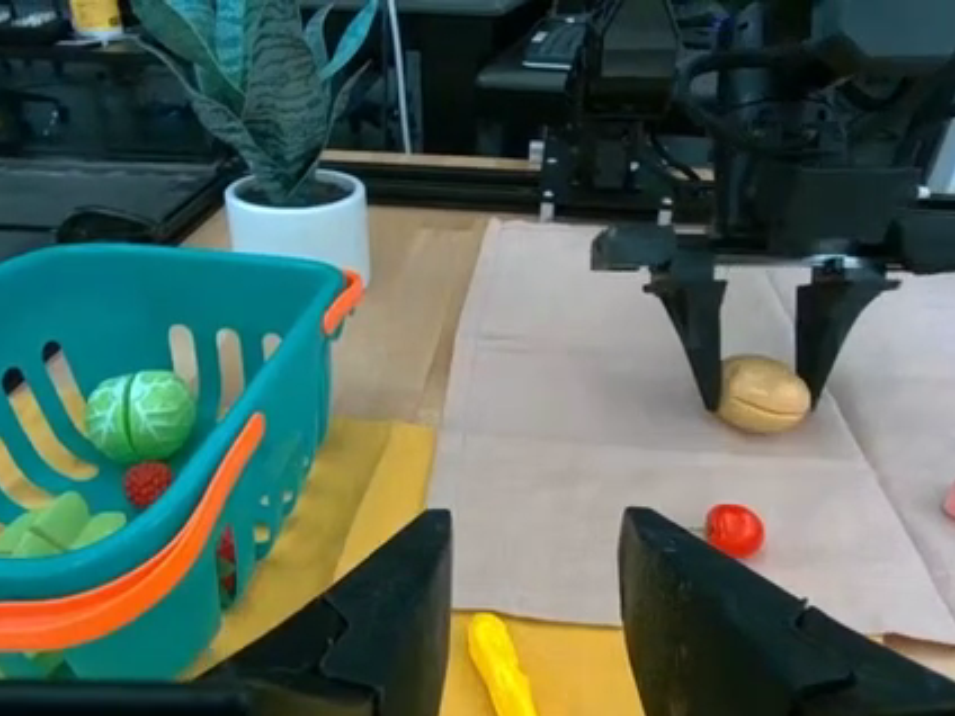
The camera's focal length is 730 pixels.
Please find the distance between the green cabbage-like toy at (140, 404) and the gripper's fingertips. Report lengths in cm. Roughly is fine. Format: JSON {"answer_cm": 29}
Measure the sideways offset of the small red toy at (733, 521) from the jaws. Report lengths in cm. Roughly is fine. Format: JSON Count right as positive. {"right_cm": 11}
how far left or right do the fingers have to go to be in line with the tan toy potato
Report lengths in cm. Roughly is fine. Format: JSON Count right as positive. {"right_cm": 15}
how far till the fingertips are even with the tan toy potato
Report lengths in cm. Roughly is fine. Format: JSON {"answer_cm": 26}
